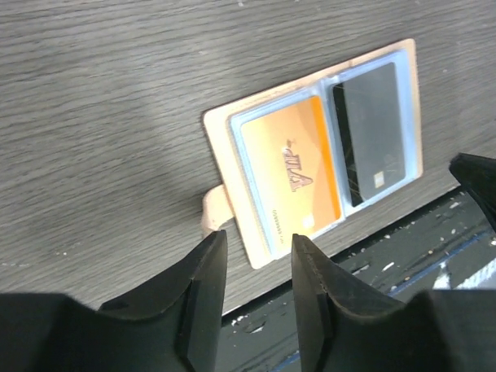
What's the approach-axis offset to the card holder near (315, 142) from the fingertips? In cm, please.
8.2 cm

How far is the card holder near (315, 142) displaced sideways from the gripper fingers? In cm, please.
right: 3.5 cm

